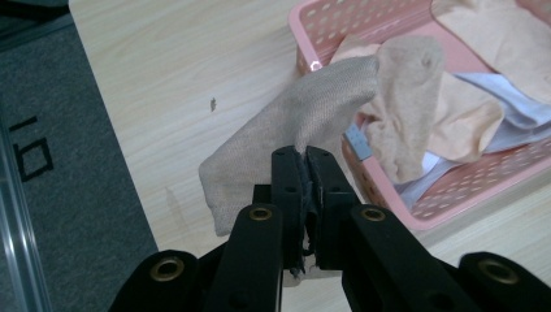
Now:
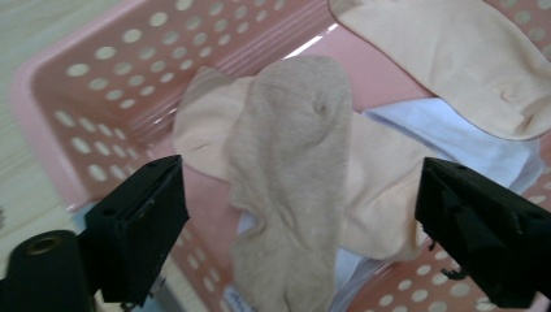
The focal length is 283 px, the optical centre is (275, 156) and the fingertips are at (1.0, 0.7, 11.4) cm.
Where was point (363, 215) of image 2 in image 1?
[445, 129]
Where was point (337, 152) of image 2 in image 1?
[431, 91]
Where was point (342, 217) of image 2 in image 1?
[431, 130]
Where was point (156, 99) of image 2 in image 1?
[321, 48]
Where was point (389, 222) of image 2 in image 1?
[461, 137]
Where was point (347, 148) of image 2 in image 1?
[438, 90]
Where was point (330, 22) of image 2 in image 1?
[430, 20]
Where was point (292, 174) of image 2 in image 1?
[403, 99]
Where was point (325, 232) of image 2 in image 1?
[419, 138]
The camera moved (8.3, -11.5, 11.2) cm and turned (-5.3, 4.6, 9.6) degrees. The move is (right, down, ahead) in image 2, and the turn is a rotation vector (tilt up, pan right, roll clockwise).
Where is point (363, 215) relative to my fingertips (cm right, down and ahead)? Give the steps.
In image 1: (445, 129)
Lens distortion: small
Corrected for the turn = (445, 129) rotated by (5.3, -4.6, -9.6) degrees = (409, 79)
Disparity in y = 79 - 215 = -136 px
Pixels from centre = 79 - 156 = -77 px
Depth = (focal length * move down - pixels from centre * move ahead) / disparity = (283 * (-11.5) - (-77) * 11.2) / (-136) = (-3254.5 - (-862.4)) / (-136) = -2392.1 / (-136) = 17.6 cm
Right of the camera = (x - centre x) * depth / focal length = (363 - 275) * 17.6 / 283 = 5.5 cm
Down from the camera = (y - centre y) * depth / focal length = (215 - 156) * 17.6 / 283 = 3.7 cm
From the fingertips = (right, down, depth) - fingertips = (5.5, 3.7, 17.6) - (1.0, 0.7, 11.4) = (4.5, 3.0, 6.2) cm
If I closed now, would that point be between the fingertips? no
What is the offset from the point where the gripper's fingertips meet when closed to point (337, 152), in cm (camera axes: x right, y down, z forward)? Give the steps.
In image 1: (431, 91)
Lens distortion: small
Corrected for the turn = (431, 91) rotated by (5.3, -4.6, -9.6) degrees = (392, 43)
Disparity in y = 43 - 152 = -109 px
Pixels from centre = 43 - 156 = -113 px
Depth = (focal length * move down - pixels from centre * move ahead) / disparity = (283 * (-11.5) - (-113) * 11.2) / (-109) = (-3254.5 - (-1265.6)) / (-109) = -1988.9 / (-109) = 18.2 cm
Right of the camera = (x - centre x) * depth / focal length = (337 - 275) * 18.2 / 283 = 4.0 cm
Down from the camera = (y - centre y) * depth / focal length = (152 - 156) * 18.2 / 283 = -0.3 cm
From the fingertips = (right, down, depth) - fingertips = (4.0, -0.3, 18.2) - (1.0, 0.7, 11.4) = (3.0, -1.0, 6.8) cm
If I closed now, would that point be between the fingertips? no
